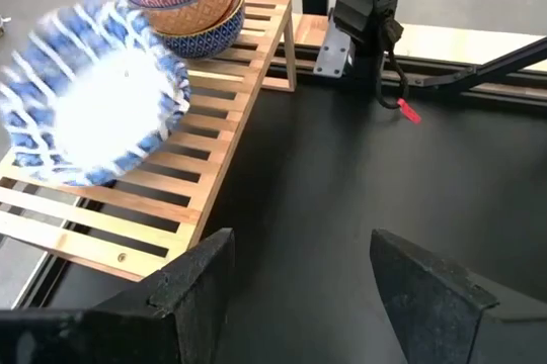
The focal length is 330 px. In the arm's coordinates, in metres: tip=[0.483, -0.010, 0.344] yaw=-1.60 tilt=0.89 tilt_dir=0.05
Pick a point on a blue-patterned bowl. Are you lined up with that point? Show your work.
Blue-patterned bowl: at (84, 31)
Going straight down, the gripper lands at: (308, 343)
Gap right in the picture ≈ -0.207 m
Gap up in the picture ≈ 0.255 m
Picture right, in the arm's axes = (cos(yaw), sin(yaw)) = (cos(-1.60), sin(-1.60)) = (-0.029, -1.000)
Picture up, in the arm's axes = (-sin(yaw), cos(yaw)) = (1.000, -0.029)
Move = gap right × picture right + gap up × picture up = -0.207 × (-0.029, -1.000) + 0.255 × (1.000, -0.029) = (0.261, 0.200) m
New position = tip + move = (0.483, -0.010) + (0.261, 0.200) = (0.744, 0.190) m
Length of the move = √(0.261² + 0.200²) = 0.329 m
Lined up (within 0.02 m)? 0.329 ≥ 0.02, so no
